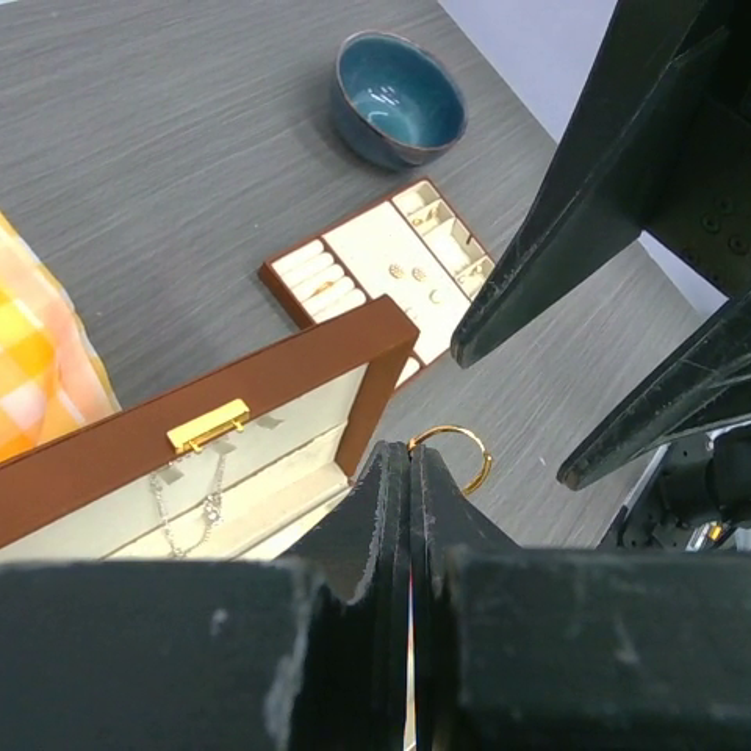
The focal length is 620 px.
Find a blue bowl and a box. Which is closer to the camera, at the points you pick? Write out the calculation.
Blue bowl: at (399, 116), depth ≈ 64.7 cm
Box: at (407, 249), depth ≈ 58.2 cm
Compare the depths: 58.2 < 64.7
Answer: box
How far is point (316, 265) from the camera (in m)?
0.531
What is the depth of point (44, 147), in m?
0.478
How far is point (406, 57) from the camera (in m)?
0.624
